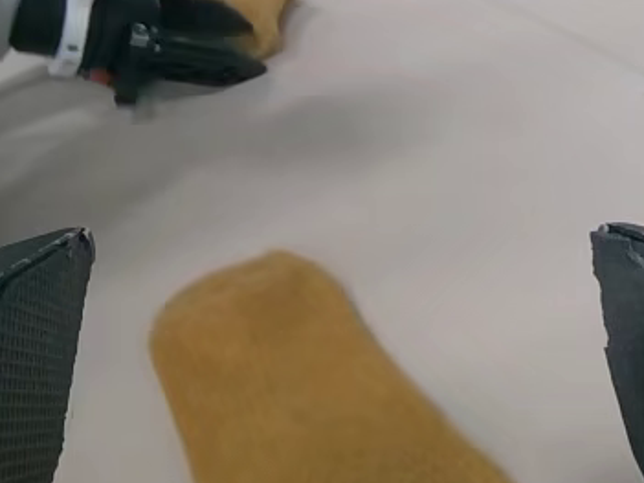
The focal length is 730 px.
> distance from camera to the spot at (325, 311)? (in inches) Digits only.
10.1
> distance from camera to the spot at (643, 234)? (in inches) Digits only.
3.6
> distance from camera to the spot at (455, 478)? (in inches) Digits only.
8.1
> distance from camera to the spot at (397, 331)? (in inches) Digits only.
10.0
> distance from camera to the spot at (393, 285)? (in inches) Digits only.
10.6
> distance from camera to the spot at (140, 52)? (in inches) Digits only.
14.1
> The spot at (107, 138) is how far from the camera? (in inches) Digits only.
14.5
